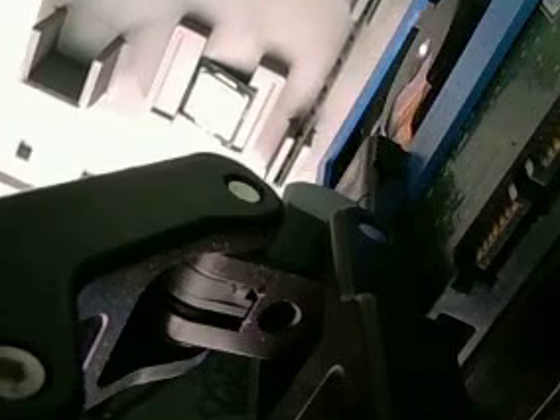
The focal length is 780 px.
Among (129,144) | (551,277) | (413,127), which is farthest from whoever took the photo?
(129,144)

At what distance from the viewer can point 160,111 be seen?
46.2cm

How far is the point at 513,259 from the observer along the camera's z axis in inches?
4.28

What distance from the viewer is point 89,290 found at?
89 millimetres

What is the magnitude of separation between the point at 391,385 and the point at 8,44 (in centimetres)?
43.6

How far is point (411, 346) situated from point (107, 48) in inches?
14.76

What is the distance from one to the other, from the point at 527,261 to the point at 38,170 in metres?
0.444

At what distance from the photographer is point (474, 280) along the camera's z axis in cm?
11.3

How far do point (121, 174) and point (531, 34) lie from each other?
71 millimetres

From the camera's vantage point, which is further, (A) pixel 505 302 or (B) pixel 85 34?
(B) pixel 85 34

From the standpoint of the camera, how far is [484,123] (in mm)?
131

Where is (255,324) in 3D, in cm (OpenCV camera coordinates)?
(-0.3, 1.7, 11.7)

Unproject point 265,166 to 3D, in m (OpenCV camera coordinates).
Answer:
(-0.008, -0.025, 0.472)

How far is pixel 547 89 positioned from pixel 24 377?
0.259 ft

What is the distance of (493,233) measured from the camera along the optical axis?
0.111 metres

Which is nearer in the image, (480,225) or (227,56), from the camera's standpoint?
(480,225)

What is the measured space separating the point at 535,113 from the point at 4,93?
0.429m

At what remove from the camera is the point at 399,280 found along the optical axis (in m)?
0.116

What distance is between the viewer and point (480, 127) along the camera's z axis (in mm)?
131

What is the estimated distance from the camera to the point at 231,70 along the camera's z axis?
0.452 metres

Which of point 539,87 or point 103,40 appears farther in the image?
point 103,40

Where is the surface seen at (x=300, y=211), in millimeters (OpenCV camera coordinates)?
(4, 0, 128)

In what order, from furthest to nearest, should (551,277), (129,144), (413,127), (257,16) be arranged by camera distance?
(129,144) → (257,16) → (413,127) → (551,277)
